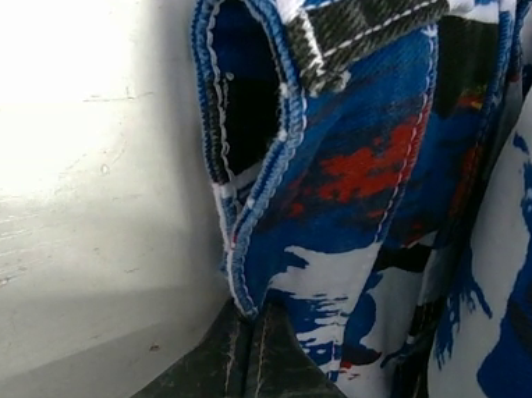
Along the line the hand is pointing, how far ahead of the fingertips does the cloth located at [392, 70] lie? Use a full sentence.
Along where the gripper points, the separation between its tips and the cloth located at [392, 70] is 13 mm.
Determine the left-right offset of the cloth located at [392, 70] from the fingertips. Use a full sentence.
Measured sideways from the fingers, the position of the cloth located at [392, 70] is 28 mm right.
